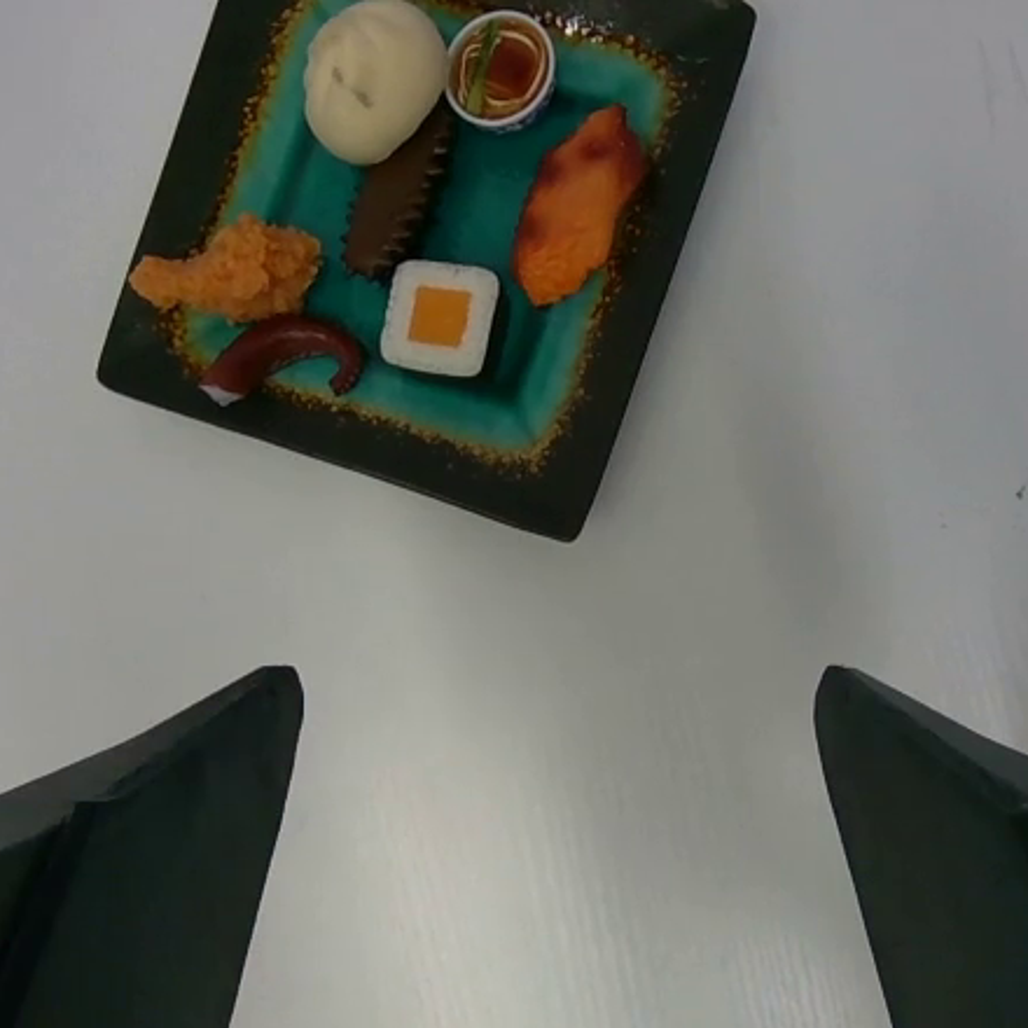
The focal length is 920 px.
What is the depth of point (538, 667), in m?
0.350
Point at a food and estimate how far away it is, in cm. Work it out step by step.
Pixel: (589, 176)
Edges: (534, 301), (620, 107)
Span in pixels = √((620 − 534)² + (301 − 107)²) = 212 px
True span ≈ 7.7 cm
Distance from the camera = focal length × true span / span in pixels = 920 × 7.7 / 212 = 33.4 cm
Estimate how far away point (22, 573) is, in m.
0.388
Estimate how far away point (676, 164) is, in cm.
33.1
